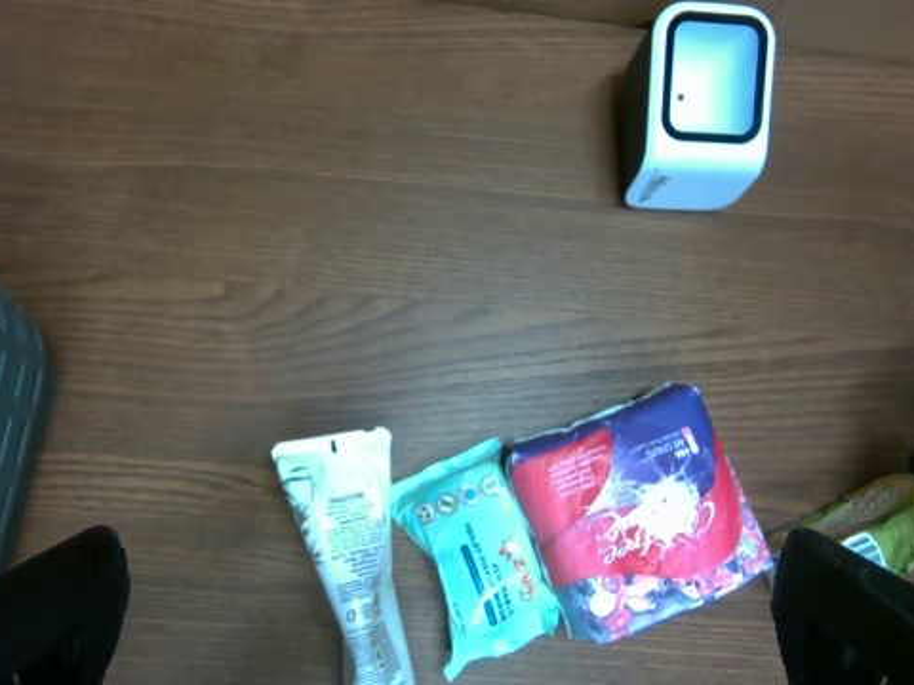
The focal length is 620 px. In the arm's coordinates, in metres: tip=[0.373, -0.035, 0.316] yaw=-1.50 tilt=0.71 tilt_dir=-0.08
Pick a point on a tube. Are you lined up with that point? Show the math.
Tube: pixel (334, 467)
Spot straight below the gripper: (377, 513)
Error right in the picture: about -0.027 m
Error up in the picture: about 0.028 m
Picture right, in the arm's axes = (cos(yaw), sin(yaw)) = (cos(-1.50), sin(-1.50)) = (0.071, -0.997)
Picture up, in the arm's axes = (-sin(yaw), cos(yaw)) = (0.997, 0.071)
Move = error right * picture right + error up * picture up = -0.027 * (0.071, -0.997) + 0.028 * (0.997, 0.071) = (0.026, 0.029) m
New position = tip + move = (0.373, -0.035) + (0.026, 0.029) = (0.399, -0.006) m
Length of the move = sqrt(0.026^2 + 0.029^2) = 0.039 m
Lined up (within 0.02 m)? 0.039 >= 0.02, so no
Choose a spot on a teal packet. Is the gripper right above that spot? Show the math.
Teal packet: pixel (457, 510)
Spot straight below the gripper: (377, 513)
Error right in the picture: about 0.049 m
Error up in the picture: about 0.003 m
Picture right, in the arm's axes = (cos(yaw), sin(yaw)) = (cos(-1.50), sin(-1.50)) = (0.071, -0.997)
Picture up, in the arm's axes = (-sin(yaw), cos(yaw)) = (0.997, 0.071)
Move = error right * picture right + error up * picture up = 0.049 * (0.071, -0.997) + 0.003 * (0.997, 0.071) = (0.006, -0.049) m
New position = tip + move = (0.373, -0.035) + (0.006, -0.049) = (0.379, -0.084) m
Length of the move = sqrt(0.006^2 + (-0.049)^2) = 0.049 m
Lined up (within 0.02 m)? 0.049 >= 0.02, so no
